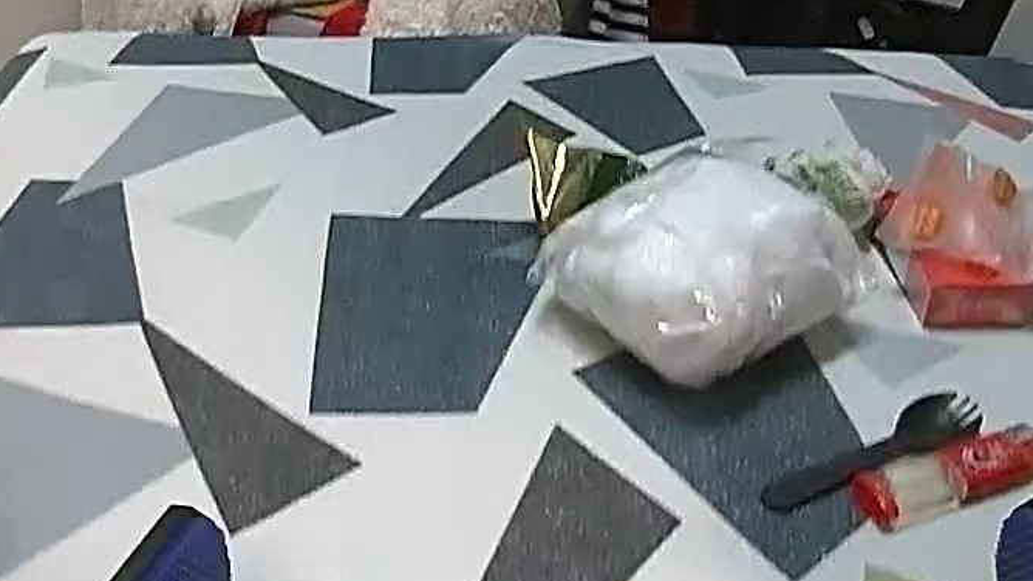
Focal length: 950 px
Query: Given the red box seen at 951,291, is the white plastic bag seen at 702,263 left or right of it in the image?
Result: left
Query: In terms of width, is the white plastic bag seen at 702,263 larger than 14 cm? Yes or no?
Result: no
